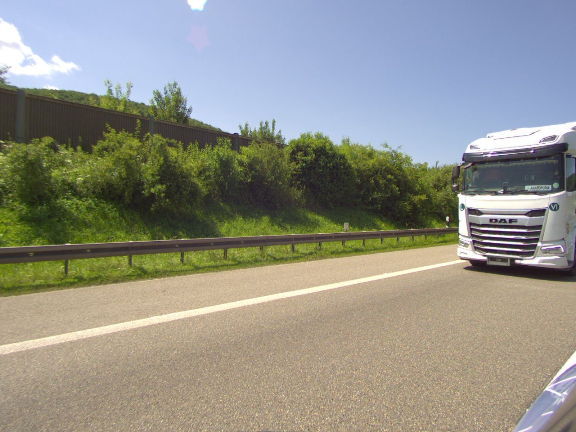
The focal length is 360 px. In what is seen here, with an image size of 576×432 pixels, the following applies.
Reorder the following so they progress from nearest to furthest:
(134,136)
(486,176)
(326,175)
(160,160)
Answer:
(486,176) < (160,160) < (134,136) < (326,175)

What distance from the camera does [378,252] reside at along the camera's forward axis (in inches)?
525

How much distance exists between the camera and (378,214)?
21738 millimetres

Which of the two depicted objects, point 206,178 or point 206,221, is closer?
point 206,221

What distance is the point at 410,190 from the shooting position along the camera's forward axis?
2338 centimetres

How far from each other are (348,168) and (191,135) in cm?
868

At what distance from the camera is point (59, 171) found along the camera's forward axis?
11222 mm

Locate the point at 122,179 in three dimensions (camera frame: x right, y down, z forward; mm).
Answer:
(-5695, -1205, 12030)

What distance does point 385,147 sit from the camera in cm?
2362

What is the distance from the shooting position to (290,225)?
16045mm

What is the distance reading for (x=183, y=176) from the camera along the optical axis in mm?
12717

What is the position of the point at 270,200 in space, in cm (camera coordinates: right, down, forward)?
(-90, -73, 1760)

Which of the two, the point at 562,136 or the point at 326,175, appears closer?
the point at 562,136

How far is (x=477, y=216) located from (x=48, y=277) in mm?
10291

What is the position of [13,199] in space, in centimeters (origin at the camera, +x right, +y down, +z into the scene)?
(-767, -44, 959)

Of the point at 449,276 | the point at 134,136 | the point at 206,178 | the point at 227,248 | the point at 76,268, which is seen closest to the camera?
the point at 76,268

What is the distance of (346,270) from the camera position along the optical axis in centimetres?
917

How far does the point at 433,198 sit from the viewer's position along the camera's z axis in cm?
2320

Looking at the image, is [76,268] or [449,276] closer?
[76,268]

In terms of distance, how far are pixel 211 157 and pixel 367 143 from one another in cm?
1202

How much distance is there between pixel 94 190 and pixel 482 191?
11598 millimetres

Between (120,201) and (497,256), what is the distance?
1152cm

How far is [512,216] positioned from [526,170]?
280cm
